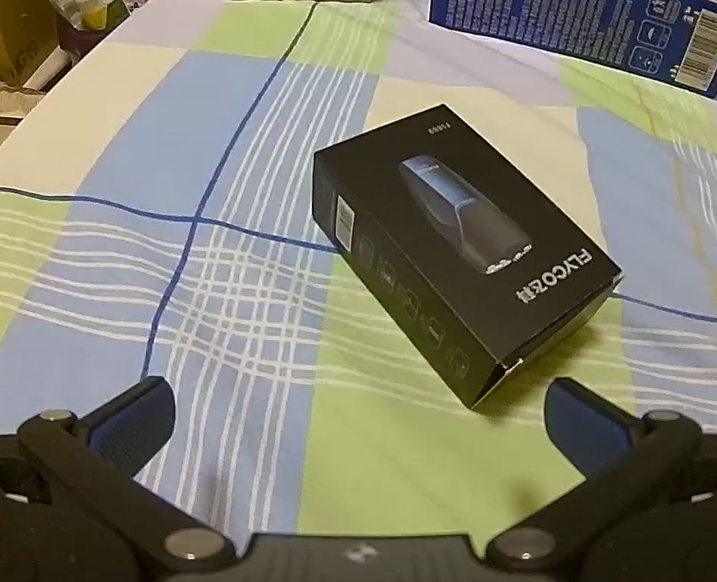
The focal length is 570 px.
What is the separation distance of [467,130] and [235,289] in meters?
0.135

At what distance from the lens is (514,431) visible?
222 mm

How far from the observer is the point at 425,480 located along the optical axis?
206 mm

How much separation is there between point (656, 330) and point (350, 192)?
16.8 cm

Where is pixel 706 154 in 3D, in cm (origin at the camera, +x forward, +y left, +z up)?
(36.2, -26.5, 9.9)

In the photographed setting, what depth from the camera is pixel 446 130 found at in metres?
0.265

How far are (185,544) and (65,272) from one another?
8.95 inches

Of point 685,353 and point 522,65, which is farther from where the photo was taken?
point 522,65

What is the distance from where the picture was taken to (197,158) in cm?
30.8

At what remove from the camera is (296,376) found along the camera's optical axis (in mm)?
229

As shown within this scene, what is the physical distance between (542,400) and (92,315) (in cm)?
20.2

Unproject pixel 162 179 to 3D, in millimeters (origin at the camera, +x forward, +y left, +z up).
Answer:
(294, 108, 60)

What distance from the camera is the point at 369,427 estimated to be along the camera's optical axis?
21.8cm

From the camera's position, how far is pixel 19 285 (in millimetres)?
242

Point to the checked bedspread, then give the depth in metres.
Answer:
(241, 191), 0.295 metres

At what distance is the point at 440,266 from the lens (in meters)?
0.218

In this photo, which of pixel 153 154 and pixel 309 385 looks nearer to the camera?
pixel 309 385

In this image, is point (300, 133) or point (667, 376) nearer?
point (667, 376)
